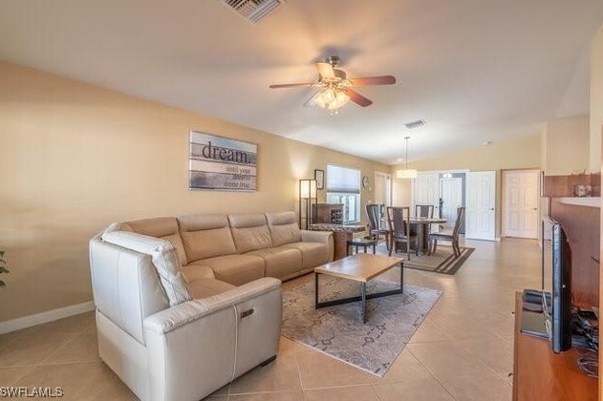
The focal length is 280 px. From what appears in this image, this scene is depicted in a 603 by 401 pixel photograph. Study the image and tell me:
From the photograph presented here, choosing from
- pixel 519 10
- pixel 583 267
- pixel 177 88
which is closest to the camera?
pixel 583 267

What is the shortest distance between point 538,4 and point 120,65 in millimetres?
3517

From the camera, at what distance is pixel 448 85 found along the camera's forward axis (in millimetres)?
3542

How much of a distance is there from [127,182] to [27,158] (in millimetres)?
834

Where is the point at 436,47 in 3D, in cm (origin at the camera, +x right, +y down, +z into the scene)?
(128, -145, 265)

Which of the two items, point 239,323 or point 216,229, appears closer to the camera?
point 239,323

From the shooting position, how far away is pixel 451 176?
9.03 m

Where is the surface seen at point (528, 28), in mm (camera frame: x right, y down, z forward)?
(1991, -1510, 2446)

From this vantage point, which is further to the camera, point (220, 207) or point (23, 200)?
point (220, 207)

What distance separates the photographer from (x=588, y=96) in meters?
4.21

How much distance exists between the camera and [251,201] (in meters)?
4.62

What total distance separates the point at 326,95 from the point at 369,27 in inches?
25.5

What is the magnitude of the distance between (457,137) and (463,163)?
2.21 metres

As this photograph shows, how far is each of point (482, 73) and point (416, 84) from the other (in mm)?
723

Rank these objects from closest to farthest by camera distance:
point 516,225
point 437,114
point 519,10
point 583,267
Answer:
point 583,267, point 519,10, point 437,114, point 516,225

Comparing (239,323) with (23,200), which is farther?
(23,200)

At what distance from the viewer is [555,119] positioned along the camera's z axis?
5528 millimetres

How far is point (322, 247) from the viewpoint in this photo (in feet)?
14.2

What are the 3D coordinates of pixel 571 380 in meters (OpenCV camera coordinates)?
(0.93, 0.62, 0.97)

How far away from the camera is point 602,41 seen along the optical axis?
2486mm

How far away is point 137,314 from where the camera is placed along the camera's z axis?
4.99 feet

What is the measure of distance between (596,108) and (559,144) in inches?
137

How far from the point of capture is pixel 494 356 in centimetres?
210
